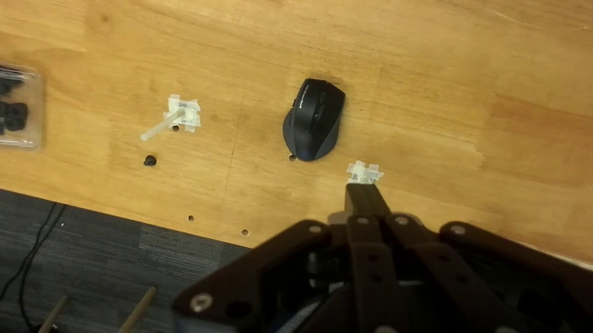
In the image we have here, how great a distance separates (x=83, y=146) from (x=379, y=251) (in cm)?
48.8

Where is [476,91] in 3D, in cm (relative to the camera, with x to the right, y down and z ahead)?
(21.9, -9.4, 41.8)

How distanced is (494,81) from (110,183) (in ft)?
1.72

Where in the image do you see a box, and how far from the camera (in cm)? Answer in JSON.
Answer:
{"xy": [36, 111], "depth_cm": 44.8}

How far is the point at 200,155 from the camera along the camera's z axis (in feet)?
1.52

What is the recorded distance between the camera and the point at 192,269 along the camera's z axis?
4.781 ft

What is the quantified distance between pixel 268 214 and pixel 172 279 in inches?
46.69

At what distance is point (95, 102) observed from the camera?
0.45 m

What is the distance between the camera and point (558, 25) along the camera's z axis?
39.1 cm

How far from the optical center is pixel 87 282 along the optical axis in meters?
1.50

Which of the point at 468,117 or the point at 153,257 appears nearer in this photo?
the point at 468,117

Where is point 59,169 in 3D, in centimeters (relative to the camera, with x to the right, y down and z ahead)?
(-33.6, 0.2, 47.8)

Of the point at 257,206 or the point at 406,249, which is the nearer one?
the point at 406,249

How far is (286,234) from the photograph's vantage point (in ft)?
0.38

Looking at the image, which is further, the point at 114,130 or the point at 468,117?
the point at 114,130

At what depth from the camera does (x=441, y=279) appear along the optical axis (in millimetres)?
89

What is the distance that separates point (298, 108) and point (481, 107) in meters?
0.23

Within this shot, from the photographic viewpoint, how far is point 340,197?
18.54 inches
